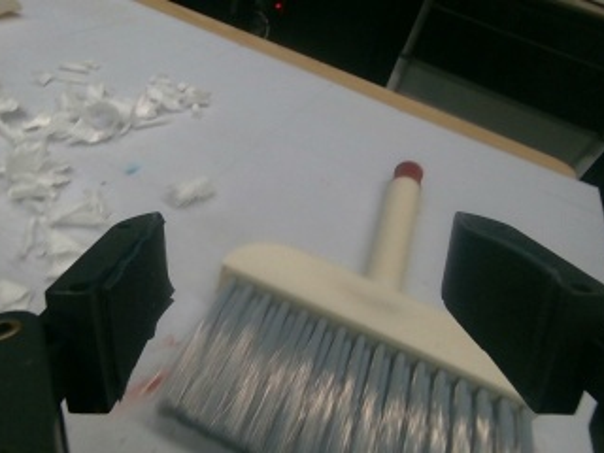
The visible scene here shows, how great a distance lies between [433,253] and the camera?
28.7 centimetres

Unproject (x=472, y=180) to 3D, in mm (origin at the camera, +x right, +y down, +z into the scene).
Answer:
(152, -42, 378)

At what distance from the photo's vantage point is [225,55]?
0.447 metres

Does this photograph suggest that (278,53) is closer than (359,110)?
No

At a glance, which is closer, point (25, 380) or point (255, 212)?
point (25, 380)

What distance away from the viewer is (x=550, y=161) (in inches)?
19.07

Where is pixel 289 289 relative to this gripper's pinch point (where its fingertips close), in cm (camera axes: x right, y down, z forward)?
(-0.7, 2.5, 9.1)

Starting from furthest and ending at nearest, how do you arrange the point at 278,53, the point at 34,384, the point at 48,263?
the point at 278,53 → the point at 48,263 → the point at 34,384

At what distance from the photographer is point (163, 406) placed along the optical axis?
165mm

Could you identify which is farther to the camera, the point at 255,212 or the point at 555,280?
the point at 255,212

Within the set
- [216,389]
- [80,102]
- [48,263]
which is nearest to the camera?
[216,389]

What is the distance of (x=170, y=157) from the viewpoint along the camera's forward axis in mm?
288

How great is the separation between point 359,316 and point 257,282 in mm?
53

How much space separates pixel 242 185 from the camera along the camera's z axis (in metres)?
0.286

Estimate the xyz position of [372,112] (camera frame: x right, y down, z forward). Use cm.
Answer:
(7.2, -11.8, 42.9)

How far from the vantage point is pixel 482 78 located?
1510 mm

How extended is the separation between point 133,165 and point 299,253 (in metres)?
0.135

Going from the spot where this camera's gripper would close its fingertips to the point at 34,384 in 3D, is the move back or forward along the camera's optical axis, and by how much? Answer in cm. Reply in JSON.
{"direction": "back", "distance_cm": 6.2}

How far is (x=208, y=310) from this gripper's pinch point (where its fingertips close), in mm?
98

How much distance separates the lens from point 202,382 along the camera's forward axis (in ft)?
0.554

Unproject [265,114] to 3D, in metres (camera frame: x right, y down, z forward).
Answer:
(-0.034, -0.102, 0.370)

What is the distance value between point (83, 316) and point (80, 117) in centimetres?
28.3

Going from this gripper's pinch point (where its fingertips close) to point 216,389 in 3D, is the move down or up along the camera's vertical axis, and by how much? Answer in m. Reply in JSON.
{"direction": "down", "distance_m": 0.060}

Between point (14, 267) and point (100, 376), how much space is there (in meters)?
0.167

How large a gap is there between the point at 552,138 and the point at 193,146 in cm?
158.5

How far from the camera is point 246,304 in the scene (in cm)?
20.0

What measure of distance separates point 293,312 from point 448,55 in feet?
5.141
